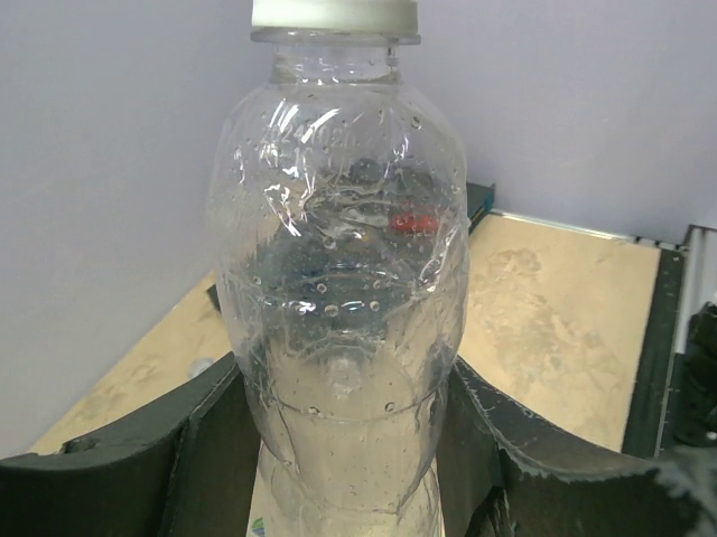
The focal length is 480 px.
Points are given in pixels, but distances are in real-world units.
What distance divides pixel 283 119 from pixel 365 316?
40mm

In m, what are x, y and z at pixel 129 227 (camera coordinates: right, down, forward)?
(-0.344, -0.061, 0.735)

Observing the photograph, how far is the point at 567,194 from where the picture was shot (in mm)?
838

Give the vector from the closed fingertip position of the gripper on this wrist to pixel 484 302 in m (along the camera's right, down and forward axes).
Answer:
(0.196, 0.027, 0.586)

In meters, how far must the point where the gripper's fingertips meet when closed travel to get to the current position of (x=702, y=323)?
0.517

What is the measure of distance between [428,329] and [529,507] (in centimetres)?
4.8

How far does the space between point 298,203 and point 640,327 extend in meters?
0.702

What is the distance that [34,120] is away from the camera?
59.3 centimetres

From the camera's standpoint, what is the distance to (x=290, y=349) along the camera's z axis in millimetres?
95

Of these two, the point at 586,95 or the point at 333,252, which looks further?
the point at 586,95

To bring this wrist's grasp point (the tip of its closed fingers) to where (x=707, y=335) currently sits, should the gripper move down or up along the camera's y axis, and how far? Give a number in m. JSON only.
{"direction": "down", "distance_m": 0.047}

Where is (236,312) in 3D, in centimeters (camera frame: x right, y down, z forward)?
(-2.5, 0.9, 10.0)

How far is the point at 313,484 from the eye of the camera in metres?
0.108

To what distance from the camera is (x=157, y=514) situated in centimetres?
7.0

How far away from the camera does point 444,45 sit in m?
0.779

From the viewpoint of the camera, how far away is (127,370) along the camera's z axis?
753 mm

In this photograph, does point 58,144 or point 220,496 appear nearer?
point 220,496

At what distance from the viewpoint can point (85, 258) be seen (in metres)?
0.688

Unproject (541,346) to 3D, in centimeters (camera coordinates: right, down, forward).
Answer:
(25.5, 10.8, 66.2)

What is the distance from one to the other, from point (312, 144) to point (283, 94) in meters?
0.012

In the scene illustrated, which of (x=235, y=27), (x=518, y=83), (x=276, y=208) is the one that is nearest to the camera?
(x=276, y=208)

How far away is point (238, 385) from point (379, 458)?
35 mm

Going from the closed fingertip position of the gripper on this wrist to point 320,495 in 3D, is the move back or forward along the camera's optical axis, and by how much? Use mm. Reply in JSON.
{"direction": "back", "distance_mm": 39}

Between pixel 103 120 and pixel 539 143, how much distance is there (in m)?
0.666

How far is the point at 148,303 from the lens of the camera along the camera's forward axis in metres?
0.796

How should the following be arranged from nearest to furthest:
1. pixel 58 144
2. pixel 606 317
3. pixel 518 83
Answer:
pixel 58 144 < pixel 606 317 < pixel 518 83

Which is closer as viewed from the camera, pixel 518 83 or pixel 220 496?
pixel 220 496
